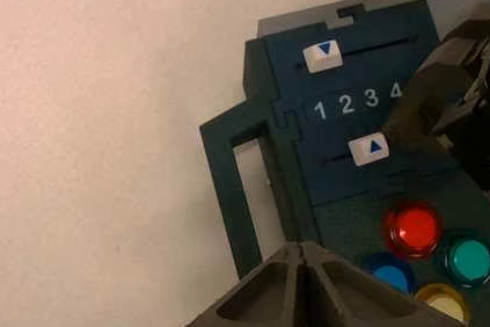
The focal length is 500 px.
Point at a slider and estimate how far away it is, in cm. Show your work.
Pixel: (370, 149)
Opposite edges: (351, 155), (387, 142)
Apparent size = sqrt((387 - 351)^2 + (155 - 142)^2) = 38 px
Physical size: about 2.1 cm
Depth = focal length * physical size / apparent size = 500 * 2.1 / 38 = 27.6 cm
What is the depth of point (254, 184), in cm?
35.1
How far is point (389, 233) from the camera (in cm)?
26.7
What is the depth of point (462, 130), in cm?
15.9
